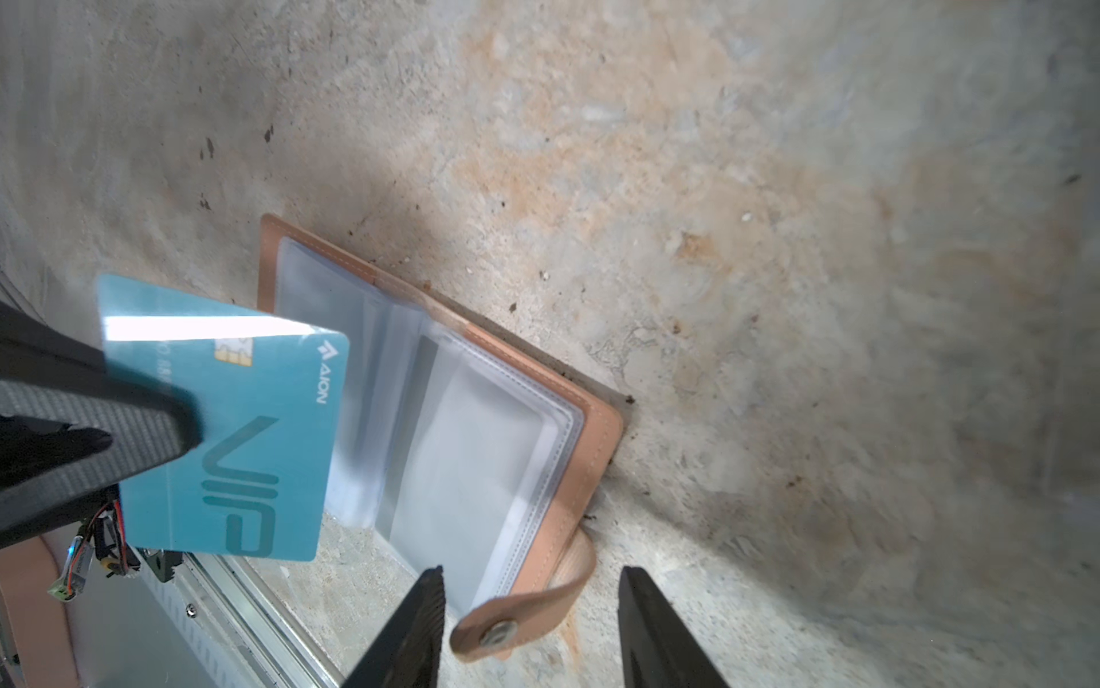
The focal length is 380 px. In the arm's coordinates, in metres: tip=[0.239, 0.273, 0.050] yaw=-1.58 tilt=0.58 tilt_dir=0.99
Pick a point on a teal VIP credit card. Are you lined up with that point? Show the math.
Teal VIP credit card: at (250, 452)
Going straight down, the gripper lands at: (573, 528)
Gap right in the image ≈ -0.088 m
Gap up in the image ≈ 0.023 m
Image right, in the arm's axes = (cos(yaw), sin(yaw)) = (cos(-1.58), sin(-1.58)) = (-0.009, -1.000)
Image up, in the arm's axes = (-sin(yaw), cos(yaw)) = (1.000, -0.009)
Move = gap right * image right + gap up * image up = -0.088 * (-0.009, -1.000) + 0.023 * (1.000, -0.009) = (0.024, 0.088) m
Target = tip + move = (0.239, 0.273) + (0.024, 0.088) = (0.263, 0.361) m
Distance to move = sqrt(0.024^2 + 0.088^2) = 0.091 m
Lined up (within 0.02 m)? 0.091 >= 0.02, so no
